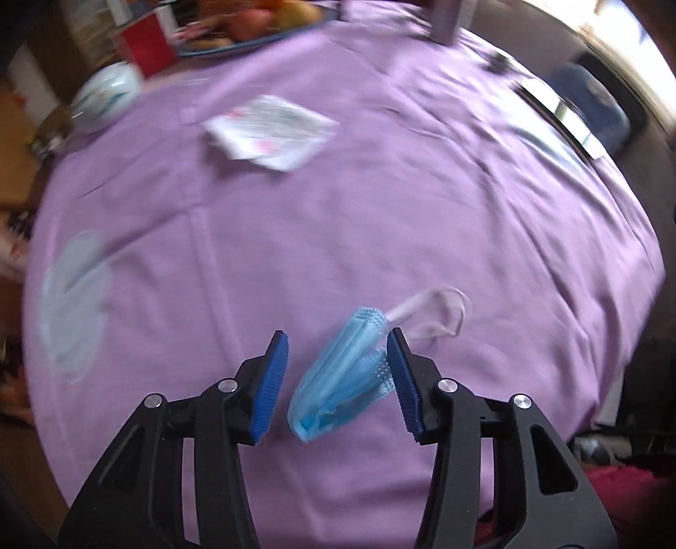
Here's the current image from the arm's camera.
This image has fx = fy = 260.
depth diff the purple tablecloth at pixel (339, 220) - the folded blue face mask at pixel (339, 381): 0.061 metres.
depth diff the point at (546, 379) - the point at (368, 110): -0.087 metres.
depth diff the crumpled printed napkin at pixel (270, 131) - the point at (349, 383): 0.085 metres.
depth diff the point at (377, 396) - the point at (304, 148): -0.078 metres.
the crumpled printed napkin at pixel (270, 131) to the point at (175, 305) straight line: 0.164 metres.
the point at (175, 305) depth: 0.157 metres.
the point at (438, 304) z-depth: 0.157 metres.
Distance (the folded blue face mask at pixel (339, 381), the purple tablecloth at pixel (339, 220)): 0.106 metres.
